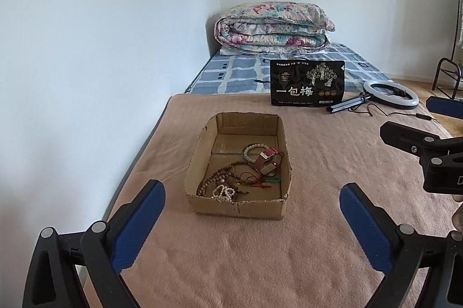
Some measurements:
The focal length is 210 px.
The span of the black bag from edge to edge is 15.2cm.
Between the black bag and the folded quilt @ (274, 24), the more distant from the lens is the folded quilt.
